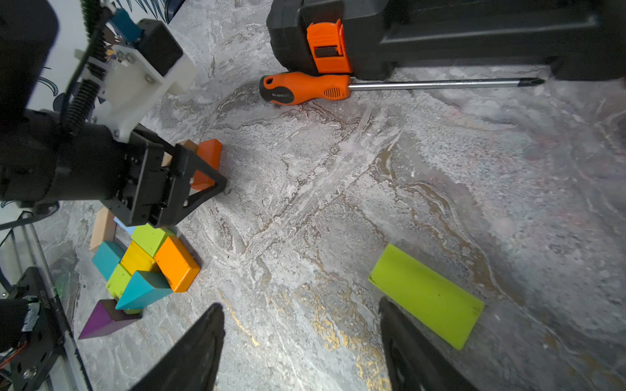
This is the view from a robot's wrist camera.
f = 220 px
1. sideways offset the orange block located at (177, 264) vs gripper
1: right: 13.6 cm
2: left: 13.6 cm
2
2. sideways offset the lime green block located at (444, 307) vs gripper
1: right: 8.4 cm
2: left: 8.4 cm
1
3. sideways offset the orange-yellow block located at (138, 259) vs gripper
1: right: 19.9 cm
2: left: 19.9 cm
2
4. gripper pushed 5 cm where it points... still short of the lime green block located at (444, 307)?
1: Yes
2: No
2
5. How far forward is the orange-yellow block located at (138, 259), measured from the fingertips along where the gripper points?
1: 4.5 cm
2: 2.6 cm
3: 13.6 cm
4: 7.8 cm
3
6. How much reach is still needed along the approach axis to get level with the orange block located at (177, 264)?
1: 5.9 cm
2: 11.3 cm
2
